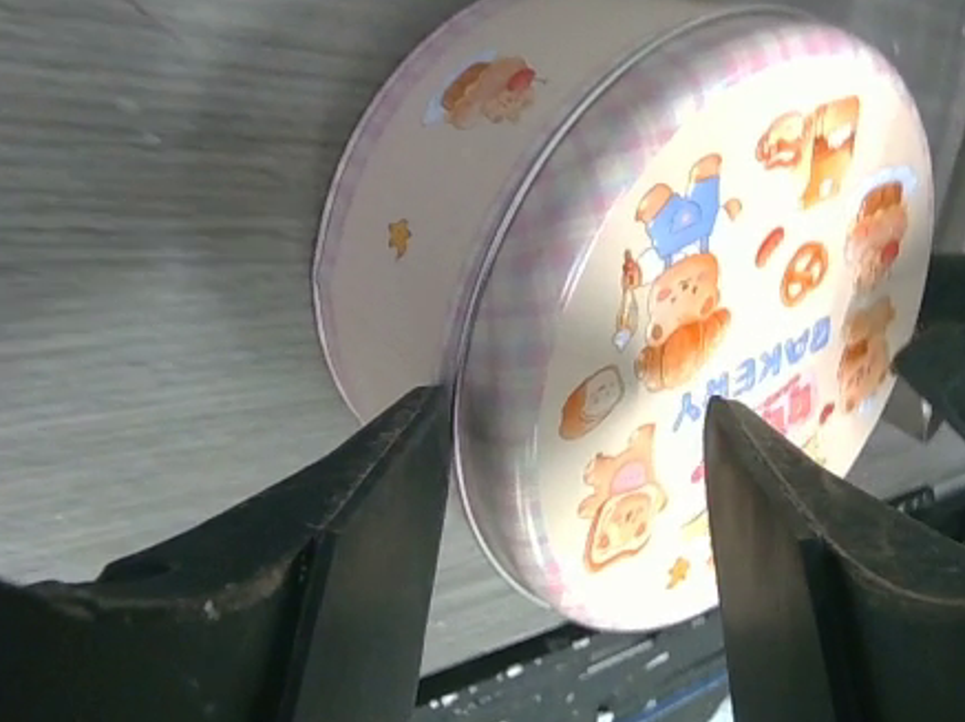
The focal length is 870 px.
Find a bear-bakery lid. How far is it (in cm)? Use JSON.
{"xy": [714, 235], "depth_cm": 15.7}
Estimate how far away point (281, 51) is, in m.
0.165
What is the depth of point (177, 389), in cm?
17.8
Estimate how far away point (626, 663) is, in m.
0.344
